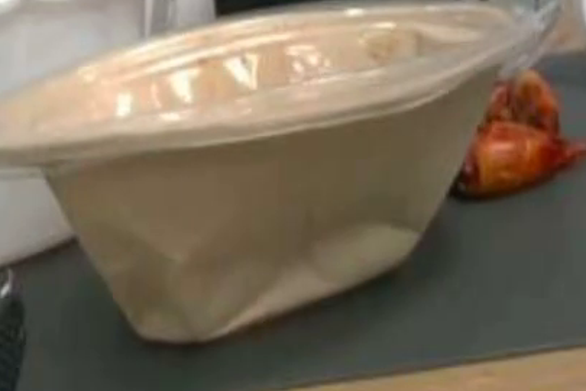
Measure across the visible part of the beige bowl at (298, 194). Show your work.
Physical span: about 11.4 cm
Edges: (233, 17), (335, 295)
Span in pixels = sqrt((335 - 233)^2 + (295 - 17)^2) = 296 px
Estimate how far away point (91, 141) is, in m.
0.179
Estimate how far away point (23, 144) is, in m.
0.187
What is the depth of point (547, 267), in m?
0.255
